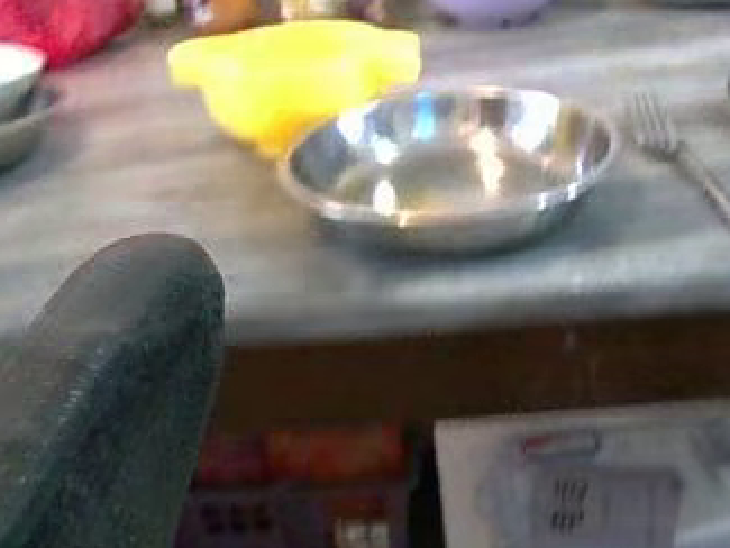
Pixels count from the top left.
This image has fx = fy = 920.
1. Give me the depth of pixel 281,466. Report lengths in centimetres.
104.4 cm
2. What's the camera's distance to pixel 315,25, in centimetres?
53.8 cm
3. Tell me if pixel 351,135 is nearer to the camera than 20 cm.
No
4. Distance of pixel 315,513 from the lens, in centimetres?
105.6 cm
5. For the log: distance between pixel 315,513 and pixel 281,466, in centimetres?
6.8 cm
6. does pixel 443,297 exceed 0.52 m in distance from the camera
No
